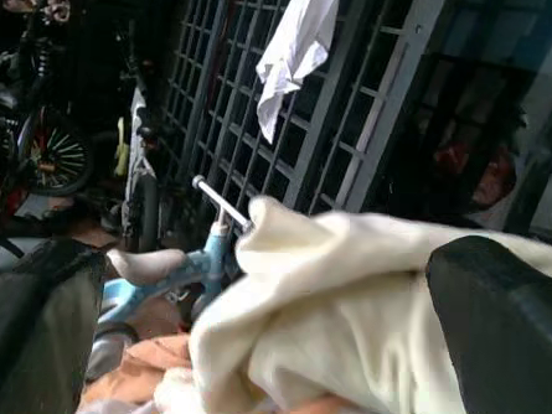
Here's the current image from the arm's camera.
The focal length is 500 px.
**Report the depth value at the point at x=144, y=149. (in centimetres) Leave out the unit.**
158.0

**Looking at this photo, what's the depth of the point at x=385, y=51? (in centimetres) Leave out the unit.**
106.4

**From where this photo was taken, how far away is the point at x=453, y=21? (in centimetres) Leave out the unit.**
104.8

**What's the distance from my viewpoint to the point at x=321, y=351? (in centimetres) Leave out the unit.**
17.8

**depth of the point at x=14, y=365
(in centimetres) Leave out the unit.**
5.9

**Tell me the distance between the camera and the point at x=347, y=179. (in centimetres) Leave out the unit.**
112.2

